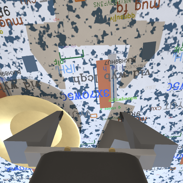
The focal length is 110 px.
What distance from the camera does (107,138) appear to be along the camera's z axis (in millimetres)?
180

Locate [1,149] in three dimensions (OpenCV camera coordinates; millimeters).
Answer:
(-162, 105, 201)

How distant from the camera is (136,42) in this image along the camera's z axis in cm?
14.5

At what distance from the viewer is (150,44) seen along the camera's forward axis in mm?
146

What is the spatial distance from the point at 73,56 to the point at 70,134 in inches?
5.09

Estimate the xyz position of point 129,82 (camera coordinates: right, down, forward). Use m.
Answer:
(0.058, -0.013, 0.168)

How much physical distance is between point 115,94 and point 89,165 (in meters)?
0.120

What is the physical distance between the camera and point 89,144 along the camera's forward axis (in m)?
0.219

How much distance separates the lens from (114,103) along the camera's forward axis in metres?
0.182

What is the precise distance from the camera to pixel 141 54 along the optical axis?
15.1 cm

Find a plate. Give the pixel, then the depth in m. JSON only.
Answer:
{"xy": [29, 114], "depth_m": 0.184}

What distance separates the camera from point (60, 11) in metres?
0.131

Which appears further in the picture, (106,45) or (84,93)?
(84,93)

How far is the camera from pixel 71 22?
0.444 ft

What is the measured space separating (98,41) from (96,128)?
0.474 feet

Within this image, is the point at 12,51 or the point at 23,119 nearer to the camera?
the point at 12,51

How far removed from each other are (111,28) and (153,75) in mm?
90
